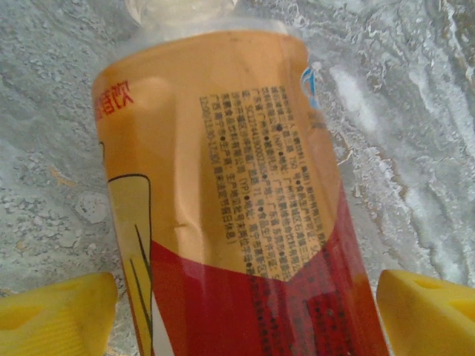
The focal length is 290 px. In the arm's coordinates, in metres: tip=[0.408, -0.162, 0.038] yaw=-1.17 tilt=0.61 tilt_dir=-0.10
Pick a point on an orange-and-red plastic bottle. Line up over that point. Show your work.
Orange-and-red plastic bottle: at (223, 148)
Spot straight below the gripper: (245, 287)
Gap right in the picture ≈ -0.017 m
Gap up in the picture ≈ 0.037 m
Picture right, in the arm's axes = (cos(yaw), sin(yaw)) = (cos(-1.17), sin(-1.17)) = (0.390, -0.921)
Picture up, in the arm's axes = (-sin(yaw), cos(yaw)) = (0.921, 0.390)
Move = gap right · picture right + gap up · picture up = -0.017 · (0.390, -0.921) + 0.037 · (0.921, 0.390) = (0.027, 0.030) m
Goal = tip + move = (0.408, -0.162) + (0.027, 0.030) = (0.435, -0.132) m
Length of the move = √(0.027² + 0.030²) = 0.040 m
Lined up to begin with (within 0.02 m)? 0.040 ≥ 0.02, so no
